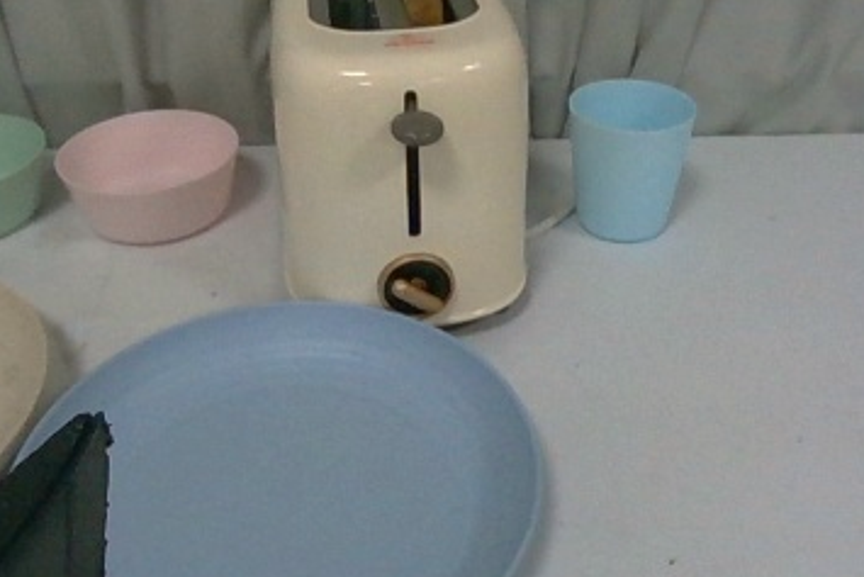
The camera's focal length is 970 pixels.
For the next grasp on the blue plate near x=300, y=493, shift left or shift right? left
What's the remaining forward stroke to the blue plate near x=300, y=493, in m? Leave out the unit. 0.230
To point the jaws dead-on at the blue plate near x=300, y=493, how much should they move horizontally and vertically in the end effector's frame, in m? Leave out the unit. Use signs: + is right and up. -0.046, -0.256
